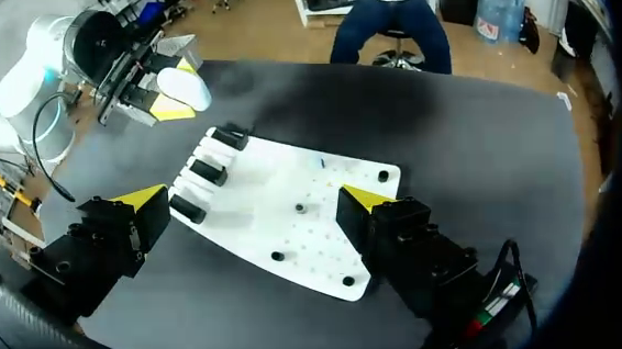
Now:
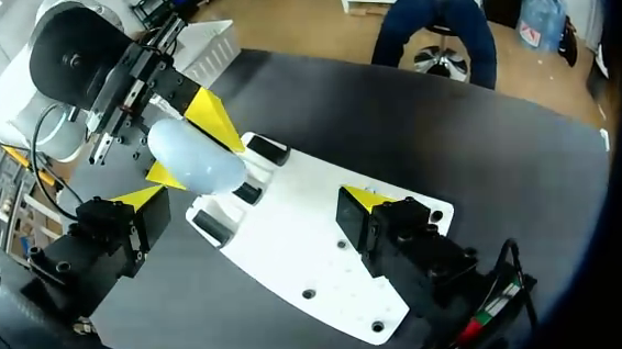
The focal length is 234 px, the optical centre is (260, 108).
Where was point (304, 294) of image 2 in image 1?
[273, 256]
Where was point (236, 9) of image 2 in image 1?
[199, 27]
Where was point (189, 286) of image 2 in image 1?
[170, 270]
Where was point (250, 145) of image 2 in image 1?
[213, 137]
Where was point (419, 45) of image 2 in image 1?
[375, 51]
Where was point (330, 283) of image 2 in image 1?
[296, 244]
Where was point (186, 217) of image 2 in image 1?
hidden
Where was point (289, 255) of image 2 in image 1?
[256, 224]
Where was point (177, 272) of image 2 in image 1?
[158, 259]
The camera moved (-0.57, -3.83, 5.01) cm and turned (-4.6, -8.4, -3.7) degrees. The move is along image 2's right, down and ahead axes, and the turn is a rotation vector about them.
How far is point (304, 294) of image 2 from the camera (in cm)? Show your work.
In image 1: (273, 256)
Lens distortion: too large to triangulate
Depth ≈ 17.0 cm
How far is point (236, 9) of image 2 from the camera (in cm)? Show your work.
In image 1: (199, 27)
Lens distortion: too large to triangulate
Depth ≈ 292.3 cm
